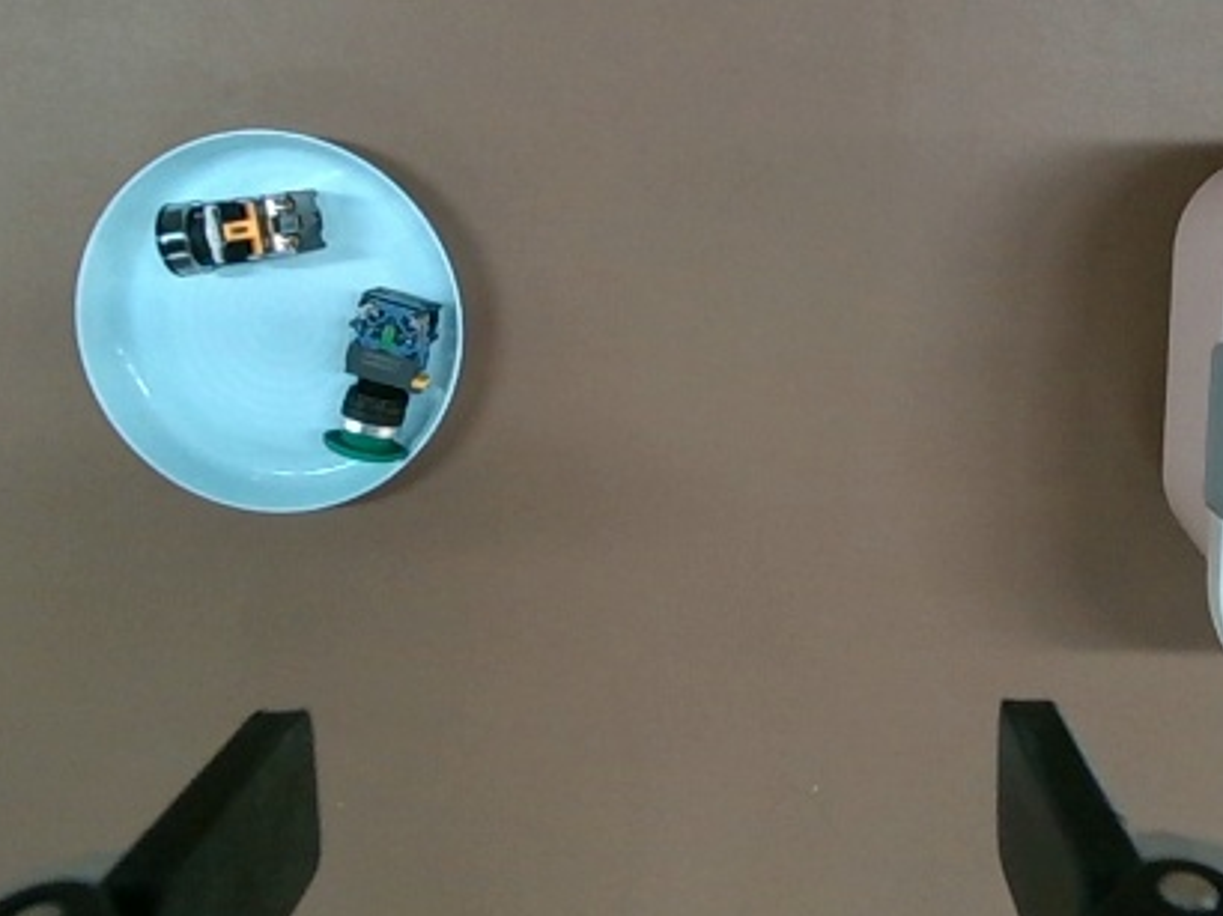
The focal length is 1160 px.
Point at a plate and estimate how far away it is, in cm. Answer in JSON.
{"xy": [213, 368], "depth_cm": 56.5}
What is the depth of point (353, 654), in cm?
58.9
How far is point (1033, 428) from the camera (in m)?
0.568
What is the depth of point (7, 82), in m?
0.549
